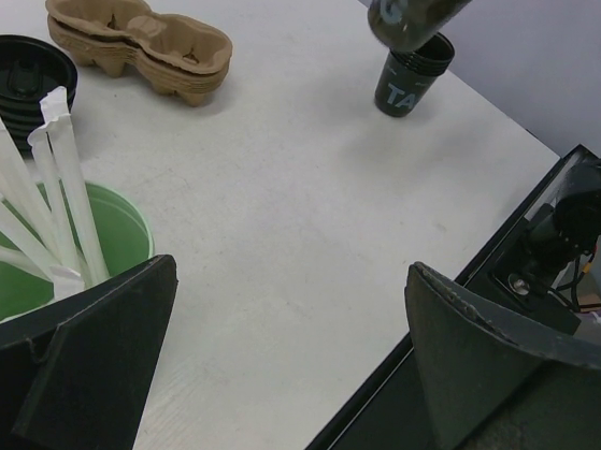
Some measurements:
[INFO] the spot at pixel (42, 344) distance to camera: 3 inches
[INFO] the spot at pixel (471, 303) depth value: 4 inches
[INFO] distance camera to the spot at pixel (404, 2): 14 inches
